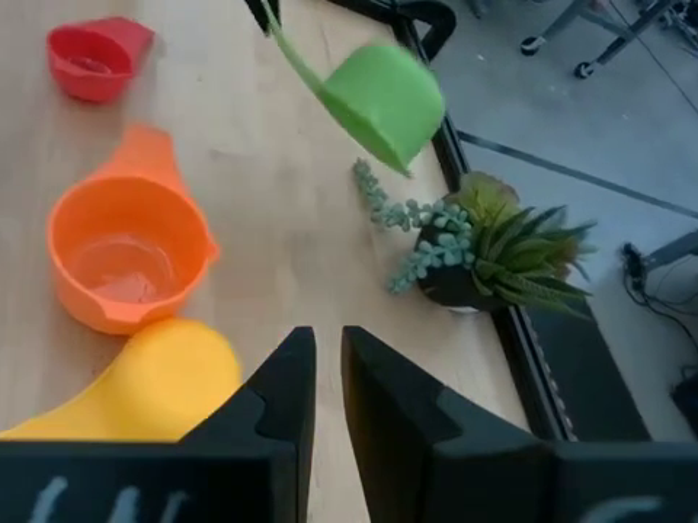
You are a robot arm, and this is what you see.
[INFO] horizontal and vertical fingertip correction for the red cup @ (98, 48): Left by 0.15 metres / up by 0.08 metres
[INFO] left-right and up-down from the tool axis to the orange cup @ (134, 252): Left by 0.10 metres / down by 0.04 metres
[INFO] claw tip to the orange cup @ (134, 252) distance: 0.21 metres
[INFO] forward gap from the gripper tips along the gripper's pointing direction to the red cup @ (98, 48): 0.28 metres
